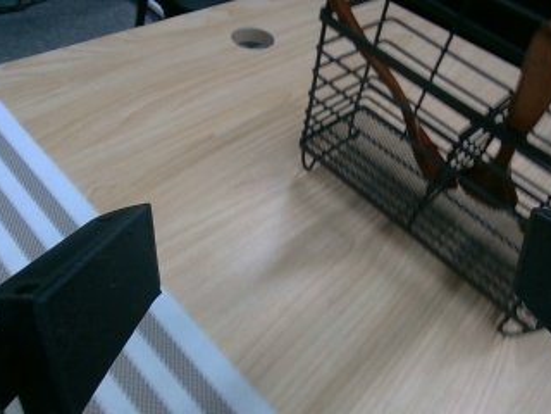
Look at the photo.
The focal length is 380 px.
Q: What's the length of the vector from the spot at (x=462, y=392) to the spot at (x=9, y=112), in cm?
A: 39.3 cm.
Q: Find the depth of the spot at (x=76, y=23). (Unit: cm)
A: 154.1 cm.
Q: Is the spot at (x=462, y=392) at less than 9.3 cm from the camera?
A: No.
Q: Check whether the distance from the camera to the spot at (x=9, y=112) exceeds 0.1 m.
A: Yes.
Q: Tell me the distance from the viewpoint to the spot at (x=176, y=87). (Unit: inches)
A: 14.4 in.
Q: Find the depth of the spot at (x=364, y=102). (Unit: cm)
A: 37.8 cm.
